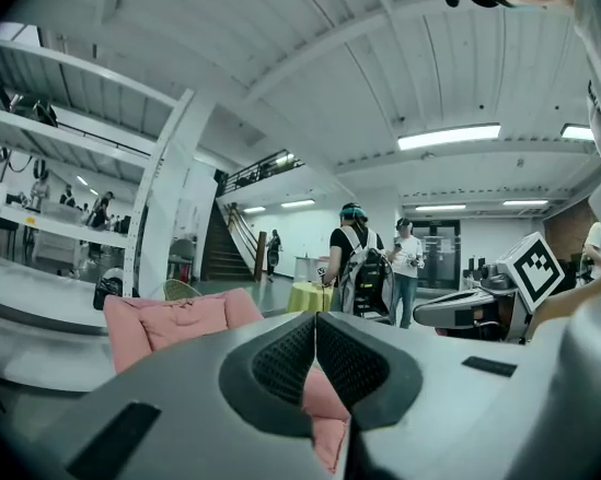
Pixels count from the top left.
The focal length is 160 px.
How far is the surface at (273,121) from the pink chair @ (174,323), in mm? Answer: Around 2346 millimetres.
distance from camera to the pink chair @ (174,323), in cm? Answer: 49.5 centimetres.
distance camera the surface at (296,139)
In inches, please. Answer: Looks like 88.4 inches.
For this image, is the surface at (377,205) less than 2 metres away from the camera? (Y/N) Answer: N.
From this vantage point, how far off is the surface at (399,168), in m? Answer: The camera is 2.705 metres from the surface at (399,168).
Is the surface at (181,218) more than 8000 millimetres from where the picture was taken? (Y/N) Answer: N.
